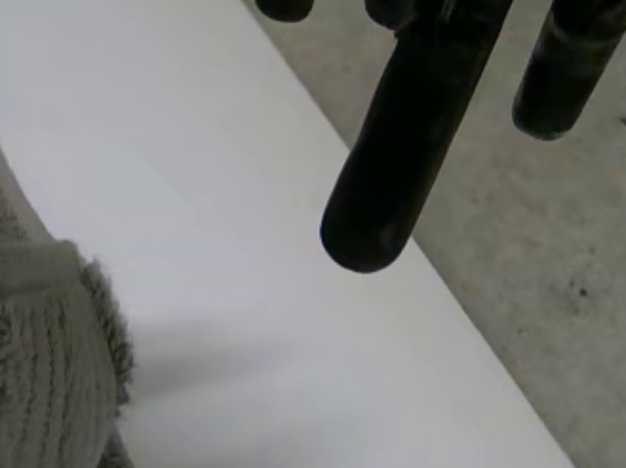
> If you measured straight from the spot at (187, 390) to the spot at (172, 160) with a ruler, what would you get? Use a full sentence.
The actual distance between the spot at (187, 390) and the spot at (172, 160) is close to 16.8 cm.
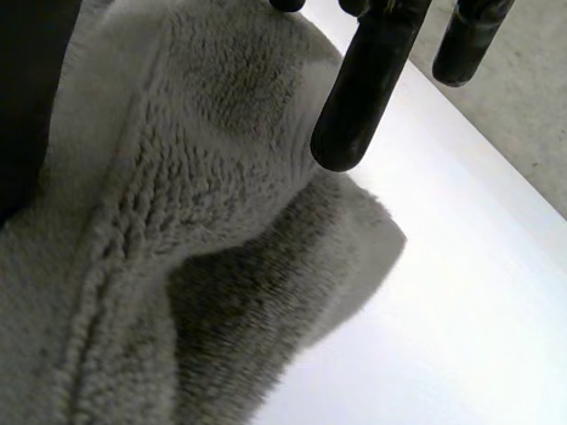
> If you measured straight from the spot at (481, 108) to the spot at (453, 112) with a ruler, what would you get? Use a full sentence.
The actual distance between the spot at (481, 108) and the spot at (453, 112) is close to 3.6 cm.
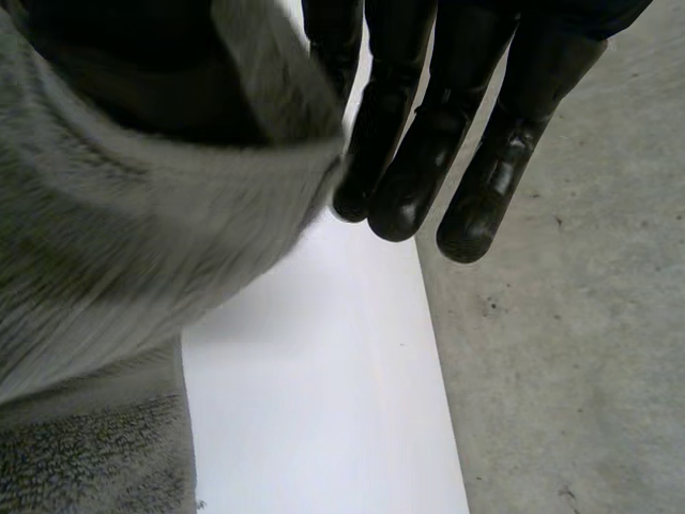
> If you measured straight from the spot at (356, 375) to the spot at (618, 71) with a ruler, what would you get? Use a full sentence.
The actual distance between the spot at (356, 375) and the spot at (618, 71) is close to 42.5 cm.
